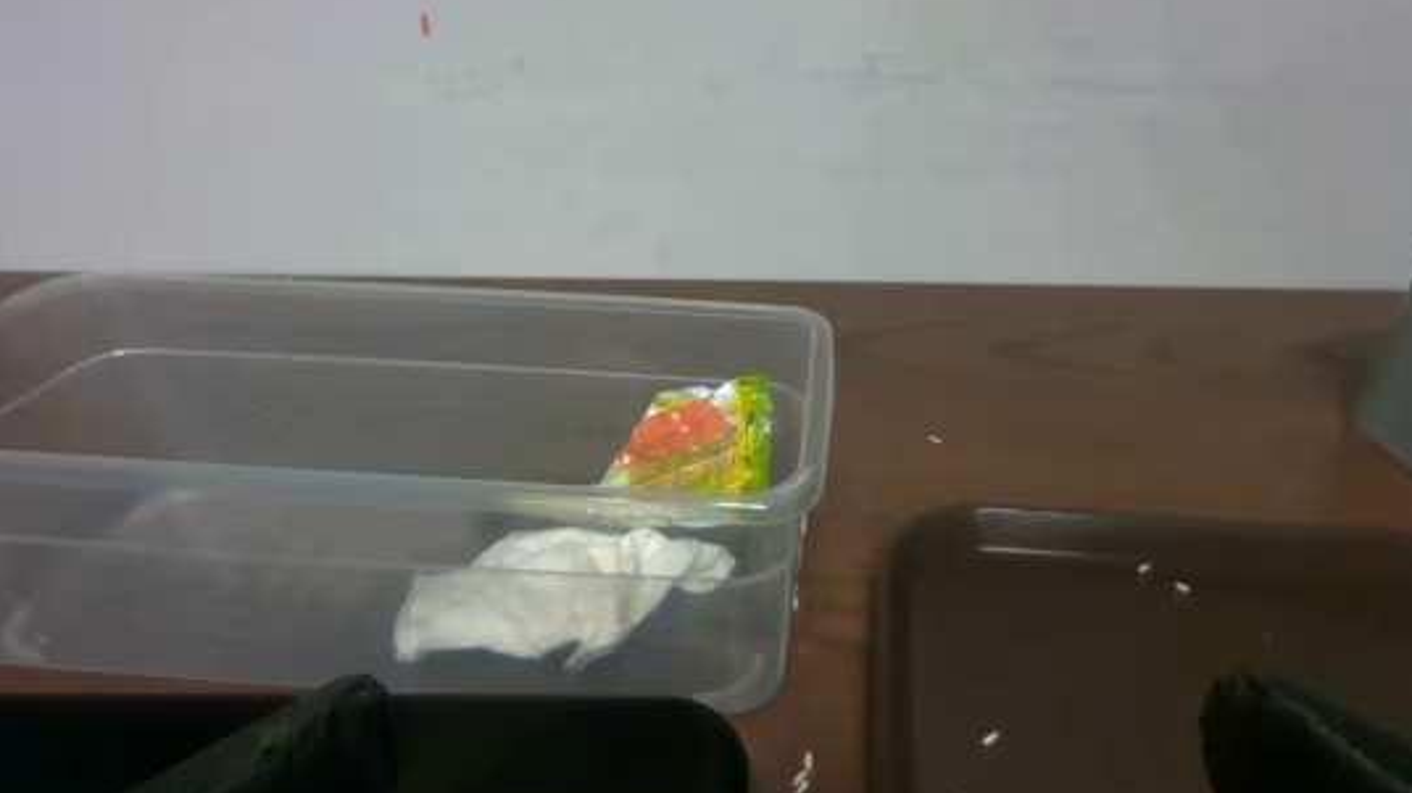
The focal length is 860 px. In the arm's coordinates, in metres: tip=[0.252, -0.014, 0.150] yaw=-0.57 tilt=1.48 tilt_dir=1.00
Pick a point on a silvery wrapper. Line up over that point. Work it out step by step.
Silvery wrapper: at (699, 433)
Where the gripper would land: below the image
Offset right in the image: about -0.034 m
Offset up in the image: about 0.209 m
Image right, in the arm's axes = (cos(yaw), sin(yaw)) = (cos(-0.57), sin(-0.57)) = (0.842, -0.540)
Image up, in the arm's axes = (-sin(yaw), cos(yaw)) = (0.540, 0.842)
Move = offset right * image right + offset up * image up = -0.034 * (0.842, -0.540) + 0.209 * (0.540, 0.842) = (0.084, 0.194) m
Target = tip + move = (0.252, -0.014) + (0.084, 0.194) = (0.336, 0.180) m
Length of the move = sqrt(0.084^2 + 0.194^2) = 0.211 m
Already lined up (within 0.02 m)? 0.211 >= 0.02, so no
